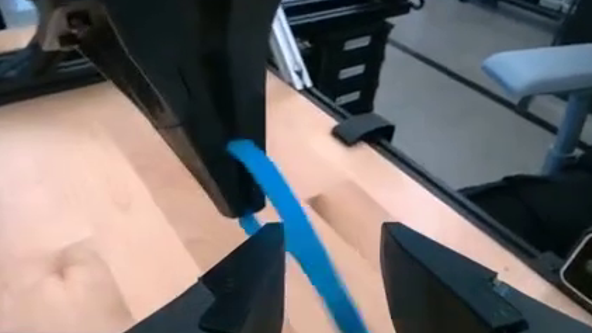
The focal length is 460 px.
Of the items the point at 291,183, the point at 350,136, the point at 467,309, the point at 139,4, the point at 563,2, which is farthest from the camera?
the point at 563,2

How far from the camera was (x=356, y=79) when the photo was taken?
66.2 centimetres

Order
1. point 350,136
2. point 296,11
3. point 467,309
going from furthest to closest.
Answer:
point 296,11, point 350,136, point 467,309

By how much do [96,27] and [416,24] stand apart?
3013 millimetres

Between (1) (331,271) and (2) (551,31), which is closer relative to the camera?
(1) (331,271)

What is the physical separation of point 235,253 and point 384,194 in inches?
10.89

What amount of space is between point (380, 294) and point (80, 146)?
10.45 inches

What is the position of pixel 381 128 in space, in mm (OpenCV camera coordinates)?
(78, -34, 416)

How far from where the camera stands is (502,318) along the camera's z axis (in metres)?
0.062

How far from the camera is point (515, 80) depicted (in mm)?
557

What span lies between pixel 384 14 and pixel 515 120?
164.9 centimetres

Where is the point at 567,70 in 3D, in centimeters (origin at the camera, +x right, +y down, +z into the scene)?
(33.9, -12.0, 56.9)

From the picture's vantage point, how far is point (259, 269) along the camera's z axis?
79 mm

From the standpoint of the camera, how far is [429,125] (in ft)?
6.396

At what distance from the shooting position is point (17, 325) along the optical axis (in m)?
0.246

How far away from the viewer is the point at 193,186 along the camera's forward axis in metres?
0.344

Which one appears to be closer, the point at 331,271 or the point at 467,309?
the point at 467,309

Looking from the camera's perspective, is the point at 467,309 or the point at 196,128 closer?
the point at 467,309

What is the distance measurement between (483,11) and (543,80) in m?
2.951

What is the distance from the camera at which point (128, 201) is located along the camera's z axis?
1.074 ft

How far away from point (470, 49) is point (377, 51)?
2.210 m

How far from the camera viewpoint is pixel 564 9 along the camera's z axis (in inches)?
109.77

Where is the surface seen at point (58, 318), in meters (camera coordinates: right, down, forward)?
(-0.133, 0.085, 0.251)
